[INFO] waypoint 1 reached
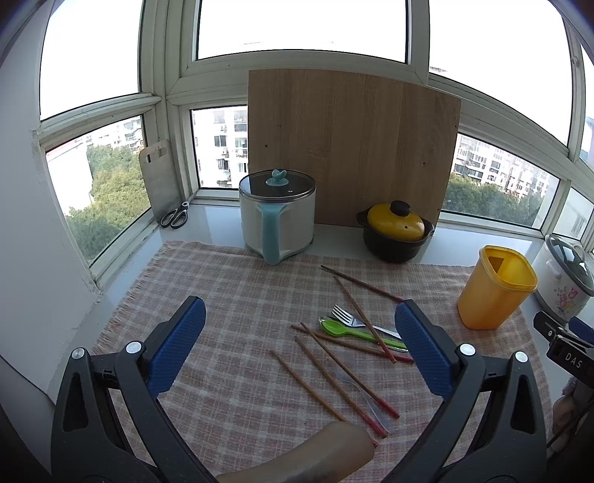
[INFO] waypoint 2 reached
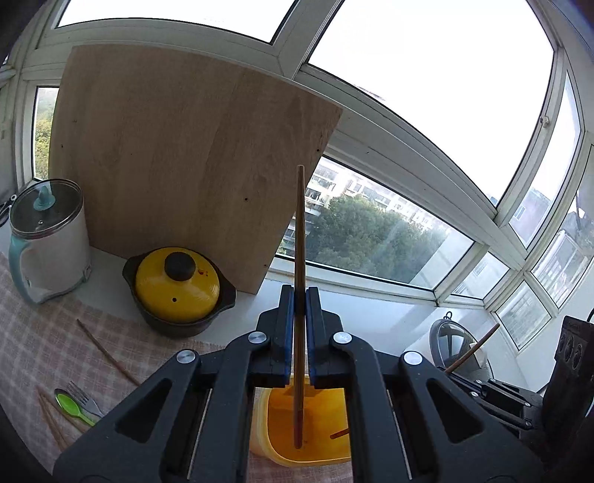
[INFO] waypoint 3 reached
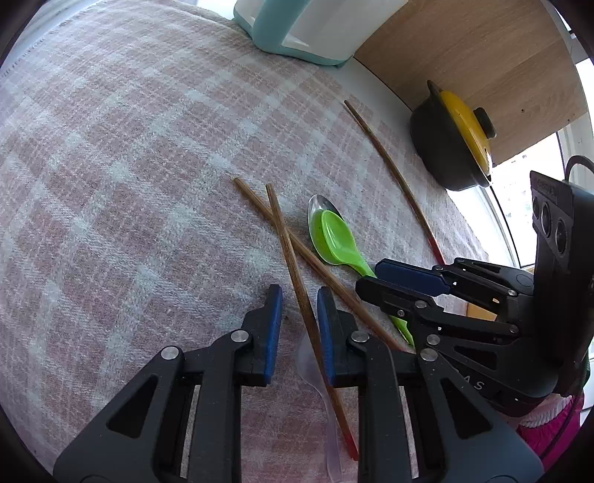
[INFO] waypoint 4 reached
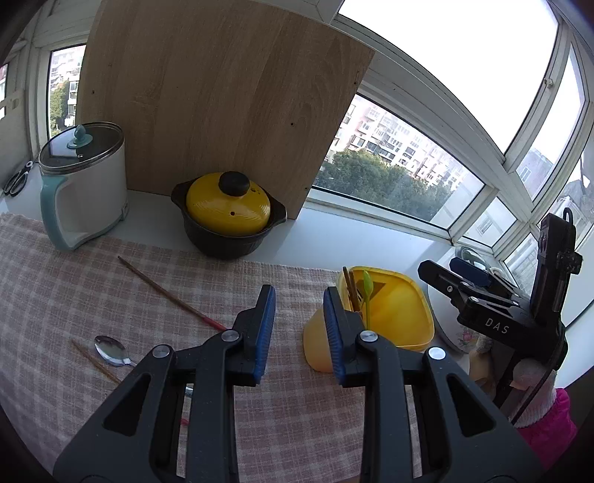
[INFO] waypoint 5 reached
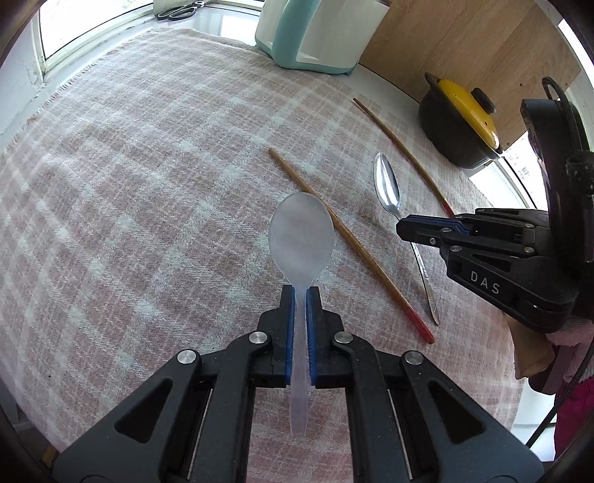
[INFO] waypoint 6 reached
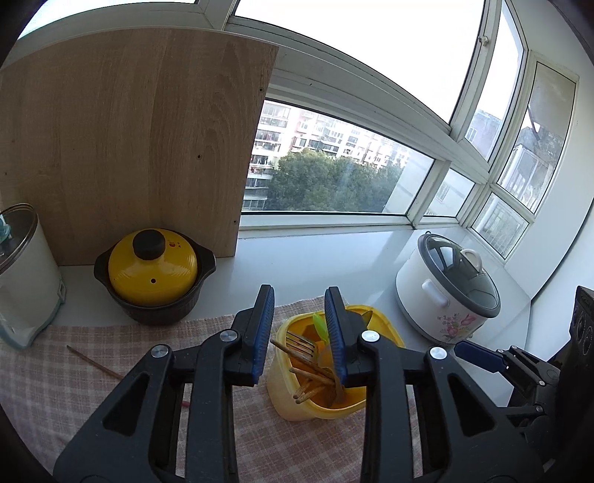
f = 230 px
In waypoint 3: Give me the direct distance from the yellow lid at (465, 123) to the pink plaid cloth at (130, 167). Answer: 35 cm
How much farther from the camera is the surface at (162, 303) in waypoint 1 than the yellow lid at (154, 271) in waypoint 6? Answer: 13 cm
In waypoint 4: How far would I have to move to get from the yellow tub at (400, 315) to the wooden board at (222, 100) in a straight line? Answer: 46 cm
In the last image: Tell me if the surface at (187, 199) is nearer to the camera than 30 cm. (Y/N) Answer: N
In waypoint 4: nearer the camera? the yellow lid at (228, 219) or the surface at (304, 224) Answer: the yellow lid at (228, 219)
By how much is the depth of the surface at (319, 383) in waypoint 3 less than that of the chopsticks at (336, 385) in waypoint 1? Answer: 16 cm
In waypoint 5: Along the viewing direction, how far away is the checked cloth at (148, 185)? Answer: 14 cm
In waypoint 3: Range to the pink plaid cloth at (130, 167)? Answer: 10 cm
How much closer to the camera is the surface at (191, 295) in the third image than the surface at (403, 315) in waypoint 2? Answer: 57 cm
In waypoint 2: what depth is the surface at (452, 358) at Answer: 35 cm
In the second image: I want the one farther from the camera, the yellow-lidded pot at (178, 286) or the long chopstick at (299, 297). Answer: the yellow-lidded pot
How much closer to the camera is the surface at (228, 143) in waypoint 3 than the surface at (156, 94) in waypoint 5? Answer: 4 cm
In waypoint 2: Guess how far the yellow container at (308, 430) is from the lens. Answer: 28 cm
